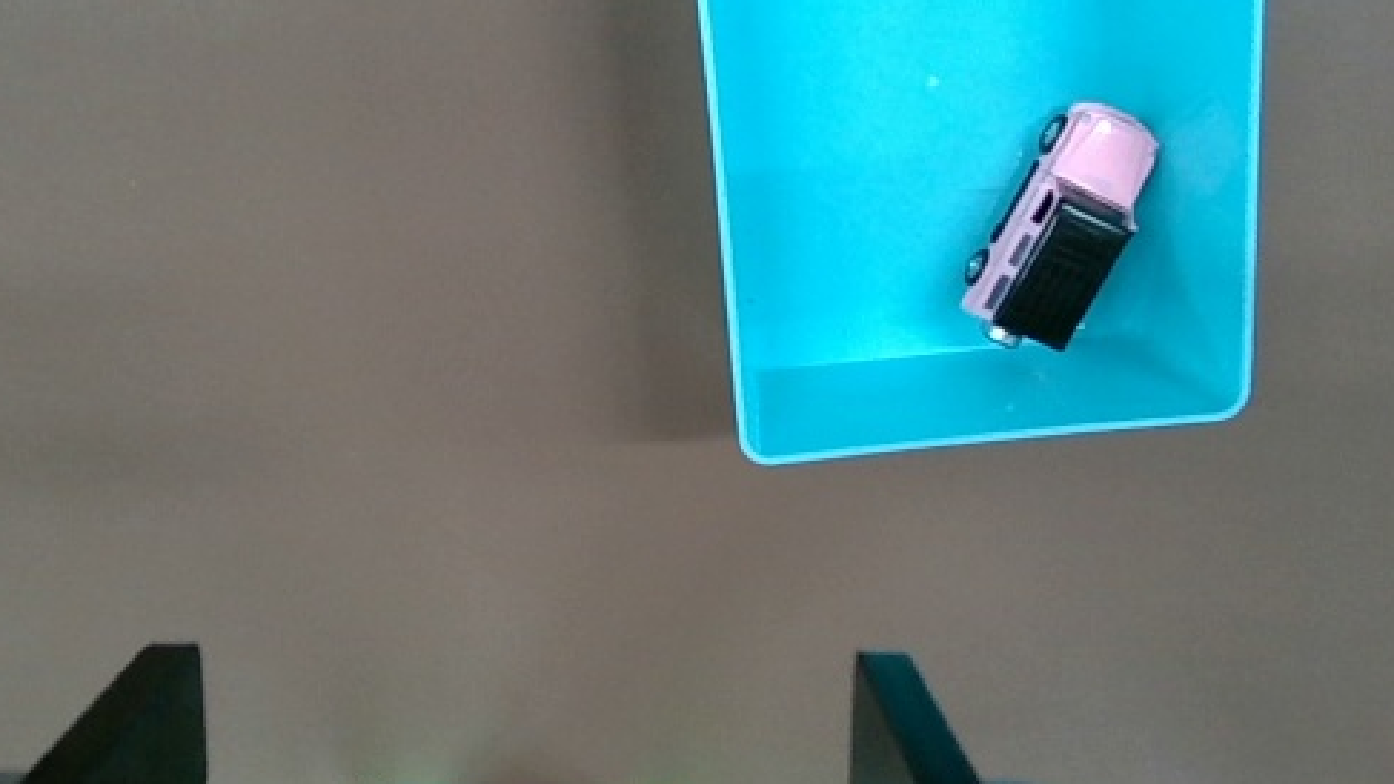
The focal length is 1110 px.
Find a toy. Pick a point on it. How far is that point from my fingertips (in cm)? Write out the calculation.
Where the fingertips would meet: pixel (538, 676), depth ~ 16.4 cm
Toy: pixel (1040, 270), depth ~ 49.9 cm
Ahead = object depth - fingertip depth = 49.9 - 16.4 = 33.5 cm
Right of the fingertips ~ 20.4 cm
Down from the fingertips ~ -6.1 cm
Distance = sqrt(ahead**2 + right**2 + down**2) = sqrt(33.5**2 + 20.4**2 + (-6.1)**2) = 39.7 cm
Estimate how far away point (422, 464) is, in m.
0.600
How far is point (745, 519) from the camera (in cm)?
60.3
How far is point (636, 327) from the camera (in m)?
0.577
